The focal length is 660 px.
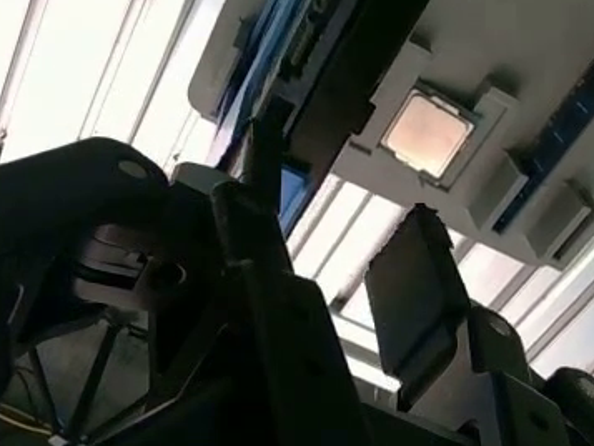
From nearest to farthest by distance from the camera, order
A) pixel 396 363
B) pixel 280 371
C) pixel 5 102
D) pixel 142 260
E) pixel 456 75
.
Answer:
pixel 280 371 < pixel 142 260 < pixel 396 363 < pixel 456 75 < pixel 5 102

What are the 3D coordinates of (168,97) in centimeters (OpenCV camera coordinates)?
(-6.1, -6.0, 31.5)

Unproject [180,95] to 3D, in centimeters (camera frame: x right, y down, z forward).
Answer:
(-5.5, -6.0, 31.5)

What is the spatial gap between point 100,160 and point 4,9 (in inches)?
9.15

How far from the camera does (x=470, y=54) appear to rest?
0.293 meters

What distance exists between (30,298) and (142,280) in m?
0.018

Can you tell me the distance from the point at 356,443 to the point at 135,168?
0.188ft

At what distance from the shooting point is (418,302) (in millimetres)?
132

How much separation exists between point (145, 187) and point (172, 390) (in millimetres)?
32

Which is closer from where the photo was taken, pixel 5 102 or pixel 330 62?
pixel 330 62

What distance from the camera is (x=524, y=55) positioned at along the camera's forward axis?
293 mm

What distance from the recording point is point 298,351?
0.081m

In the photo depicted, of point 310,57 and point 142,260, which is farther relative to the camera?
point 310,57

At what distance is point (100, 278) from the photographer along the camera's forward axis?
0.101m

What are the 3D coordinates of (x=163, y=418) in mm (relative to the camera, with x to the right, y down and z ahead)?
(-15, 22, 74)

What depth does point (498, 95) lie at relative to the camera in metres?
0.293

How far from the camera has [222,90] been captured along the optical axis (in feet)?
0.985

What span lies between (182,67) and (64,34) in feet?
0.181

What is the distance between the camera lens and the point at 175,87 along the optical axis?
31.3 centimetres

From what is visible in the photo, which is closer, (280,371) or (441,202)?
(280,371)

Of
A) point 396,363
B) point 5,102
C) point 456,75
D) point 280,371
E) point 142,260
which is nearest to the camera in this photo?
point 280,371

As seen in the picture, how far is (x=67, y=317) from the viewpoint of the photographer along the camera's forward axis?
3.83 inches

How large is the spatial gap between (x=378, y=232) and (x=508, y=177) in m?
0.076
